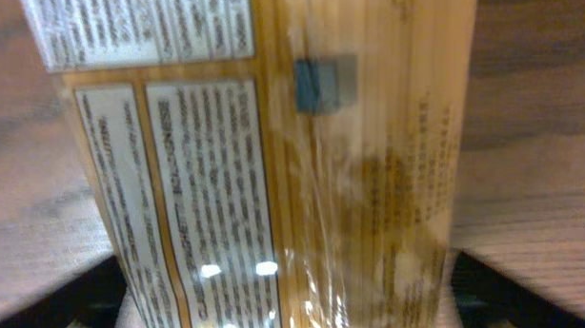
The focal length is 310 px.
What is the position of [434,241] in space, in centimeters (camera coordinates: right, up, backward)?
(3.0, -1.6, -6.4)

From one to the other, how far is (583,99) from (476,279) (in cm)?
6.2

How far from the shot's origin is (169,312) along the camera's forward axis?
2.46 inches

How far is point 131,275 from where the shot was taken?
0.06 meters

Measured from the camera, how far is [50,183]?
0.09 meters

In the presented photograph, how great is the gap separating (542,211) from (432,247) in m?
0.06

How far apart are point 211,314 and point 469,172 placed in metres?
0.08

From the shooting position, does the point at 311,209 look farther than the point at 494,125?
No

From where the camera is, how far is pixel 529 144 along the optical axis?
0.09 meters

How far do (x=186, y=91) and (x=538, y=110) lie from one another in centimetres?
9.5

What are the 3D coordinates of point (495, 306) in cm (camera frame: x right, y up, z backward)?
(4.0, -2.8, -6.1)

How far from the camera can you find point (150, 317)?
64mm

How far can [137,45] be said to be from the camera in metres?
0.04

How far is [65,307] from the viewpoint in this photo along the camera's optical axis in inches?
2.52

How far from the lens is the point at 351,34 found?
0.148ft

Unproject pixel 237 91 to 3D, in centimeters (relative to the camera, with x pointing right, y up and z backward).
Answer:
(-0.8, 1.1, -4.5)

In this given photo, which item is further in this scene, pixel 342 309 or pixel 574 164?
pixel 574 164

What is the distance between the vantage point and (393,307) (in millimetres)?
65

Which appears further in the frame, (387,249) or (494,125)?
(494,125)

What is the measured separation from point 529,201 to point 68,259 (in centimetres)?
14.7

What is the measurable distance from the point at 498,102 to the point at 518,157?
0.063 feet
